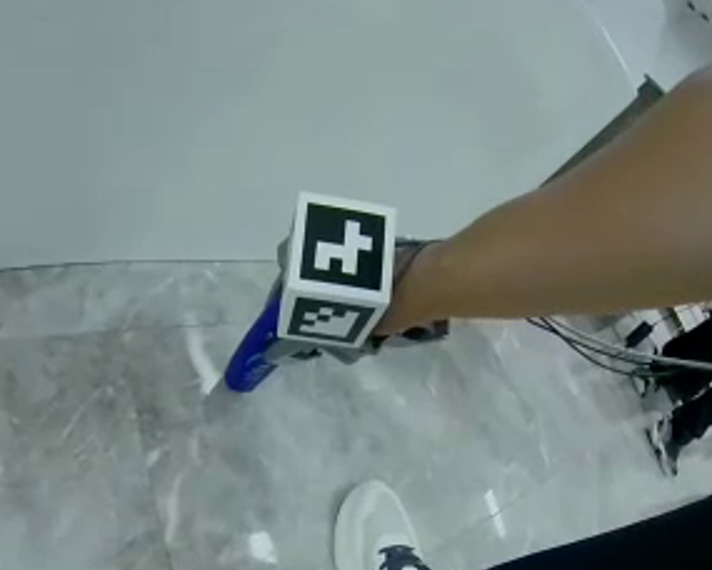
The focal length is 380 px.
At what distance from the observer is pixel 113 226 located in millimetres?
424

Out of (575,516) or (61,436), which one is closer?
(61,436)

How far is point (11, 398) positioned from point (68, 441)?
0.08 m

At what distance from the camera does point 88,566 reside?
9.10 inches

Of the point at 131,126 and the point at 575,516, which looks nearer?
the point at 131,126

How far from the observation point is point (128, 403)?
1.182ft

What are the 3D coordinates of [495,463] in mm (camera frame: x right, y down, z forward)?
(281, 324, 668)

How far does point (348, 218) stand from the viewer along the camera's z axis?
0.803ft

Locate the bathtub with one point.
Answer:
(21, 23)

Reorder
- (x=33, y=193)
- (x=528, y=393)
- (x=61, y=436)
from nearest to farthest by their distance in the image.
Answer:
(x=61, y=436), (x=33, y=193), (x=528, y=393)

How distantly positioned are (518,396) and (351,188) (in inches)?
23.98

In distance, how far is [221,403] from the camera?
16.87 inches

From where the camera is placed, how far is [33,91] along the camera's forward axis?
10.28 inches

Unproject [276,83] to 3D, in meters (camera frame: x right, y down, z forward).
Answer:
(-0.075, -0.216, 0.392)

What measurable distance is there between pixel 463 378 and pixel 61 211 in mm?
734

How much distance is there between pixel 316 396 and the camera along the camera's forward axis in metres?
0.52

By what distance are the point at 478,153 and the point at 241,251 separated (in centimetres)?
41.1

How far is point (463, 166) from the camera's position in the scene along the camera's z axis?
650 mm
